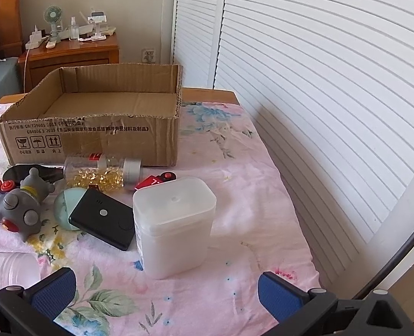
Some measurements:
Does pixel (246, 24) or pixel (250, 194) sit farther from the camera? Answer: Pixel (246, 24).
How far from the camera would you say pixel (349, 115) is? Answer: Roughly 17.0 in.
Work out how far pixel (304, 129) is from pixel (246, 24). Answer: Roughly 14.1 in.
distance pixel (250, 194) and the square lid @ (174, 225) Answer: Roughly 6.5 in.
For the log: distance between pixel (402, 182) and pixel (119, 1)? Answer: Roughly 62.7 in.
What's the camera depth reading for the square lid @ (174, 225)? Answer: Roughly 8.4 in.
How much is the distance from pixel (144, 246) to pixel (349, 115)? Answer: Roughly 15.4 in.
